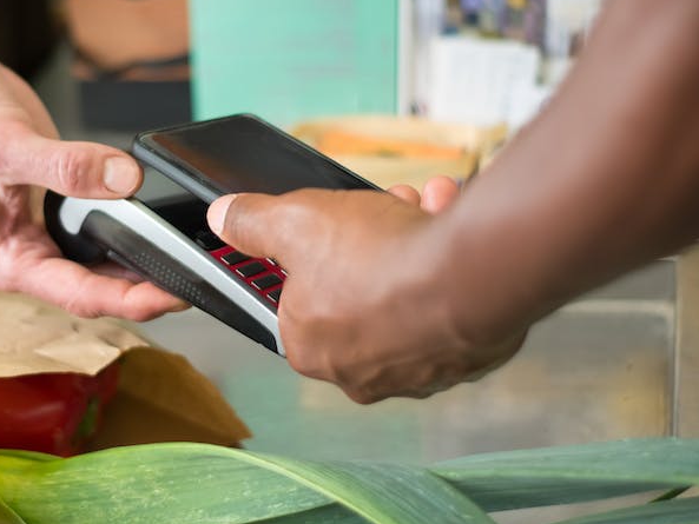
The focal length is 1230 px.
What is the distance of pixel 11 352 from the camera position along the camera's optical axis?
69cm

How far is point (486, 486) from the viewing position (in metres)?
0.55

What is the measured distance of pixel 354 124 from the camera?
3.66 feet

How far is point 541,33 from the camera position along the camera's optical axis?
1175mm

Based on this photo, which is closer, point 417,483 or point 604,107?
point 604,107

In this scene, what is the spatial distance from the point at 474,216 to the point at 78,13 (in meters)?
0.99

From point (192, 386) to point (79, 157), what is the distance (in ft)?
0.50

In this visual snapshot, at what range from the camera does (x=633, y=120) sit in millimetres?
393

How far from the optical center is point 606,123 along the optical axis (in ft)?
1.31

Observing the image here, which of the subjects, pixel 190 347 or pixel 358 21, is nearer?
pixel 190 347

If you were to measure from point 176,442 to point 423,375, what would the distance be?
19 cm

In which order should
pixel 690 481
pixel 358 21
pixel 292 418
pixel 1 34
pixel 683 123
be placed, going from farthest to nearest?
pixel 1 34 → pixel 358 21 → pixel 292 418 → pixel 690 481 → pixel 683 123

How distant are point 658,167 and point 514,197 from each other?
51 millimetres

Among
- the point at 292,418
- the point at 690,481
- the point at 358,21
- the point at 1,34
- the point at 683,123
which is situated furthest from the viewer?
the point at 1,34

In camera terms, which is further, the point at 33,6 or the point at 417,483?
the point at 33,6

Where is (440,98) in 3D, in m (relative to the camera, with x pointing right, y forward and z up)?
(0.09, 1.21, 0.16)

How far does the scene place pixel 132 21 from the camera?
1324 mm

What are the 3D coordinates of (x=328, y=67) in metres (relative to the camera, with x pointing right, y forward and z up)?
(-0.02, 1.19, 0.19)

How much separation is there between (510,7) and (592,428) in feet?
1.77

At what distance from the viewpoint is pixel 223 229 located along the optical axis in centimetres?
60

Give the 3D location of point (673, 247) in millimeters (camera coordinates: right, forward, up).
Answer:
(109, 429, 5)

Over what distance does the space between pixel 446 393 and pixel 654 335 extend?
0.53 ft

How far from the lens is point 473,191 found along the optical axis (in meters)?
0.45
